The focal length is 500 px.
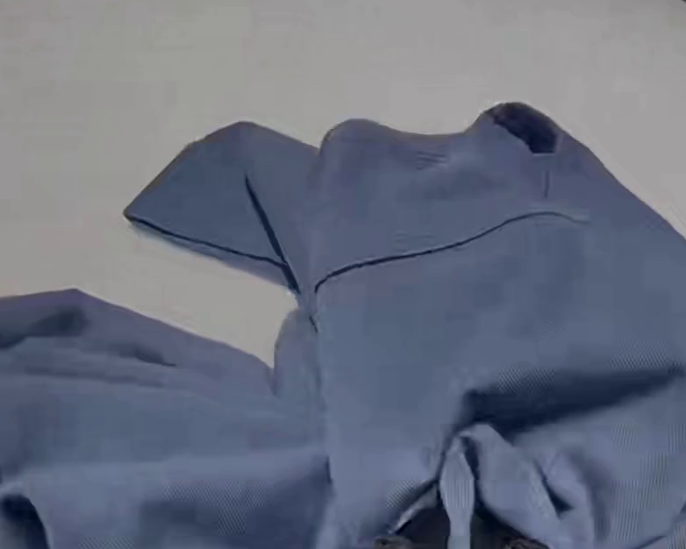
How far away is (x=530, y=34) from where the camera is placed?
354 millimetres

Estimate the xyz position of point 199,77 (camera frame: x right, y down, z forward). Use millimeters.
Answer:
(-86, -111, 269)

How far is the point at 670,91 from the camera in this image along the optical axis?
0.322 m

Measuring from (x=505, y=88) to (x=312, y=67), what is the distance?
0.116m

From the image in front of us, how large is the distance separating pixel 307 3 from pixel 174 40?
0.112 metres

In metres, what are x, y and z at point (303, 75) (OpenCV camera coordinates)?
(-0.026, -0.112, 0.273)

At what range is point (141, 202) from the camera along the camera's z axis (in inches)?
7.84

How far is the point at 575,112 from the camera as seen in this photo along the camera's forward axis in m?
0.272

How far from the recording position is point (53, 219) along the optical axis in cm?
19.4

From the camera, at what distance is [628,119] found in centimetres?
27.6

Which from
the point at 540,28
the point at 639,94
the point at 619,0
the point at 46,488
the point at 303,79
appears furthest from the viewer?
the point at 619,0

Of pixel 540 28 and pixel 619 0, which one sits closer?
pixel 540 28

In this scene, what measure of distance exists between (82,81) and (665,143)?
14.32 inches

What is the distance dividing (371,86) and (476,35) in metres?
0.129

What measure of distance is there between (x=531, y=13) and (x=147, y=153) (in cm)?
35.7

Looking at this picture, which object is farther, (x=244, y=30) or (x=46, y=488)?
(x=244, y=30)

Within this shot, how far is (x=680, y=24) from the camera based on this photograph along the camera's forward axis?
48.5 cm

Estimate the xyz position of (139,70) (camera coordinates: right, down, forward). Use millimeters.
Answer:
(-127, -121, 276)

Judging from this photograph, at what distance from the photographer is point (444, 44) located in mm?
318

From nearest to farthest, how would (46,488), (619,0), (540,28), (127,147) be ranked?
(46,488) → (127,147) → (540,28) → (619,0)

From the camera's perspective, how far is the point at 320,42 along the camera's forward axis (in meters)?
0.305

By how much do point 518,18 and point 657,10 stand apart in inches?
12.19

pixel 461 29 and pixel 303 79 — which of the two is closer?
pixel 303 79
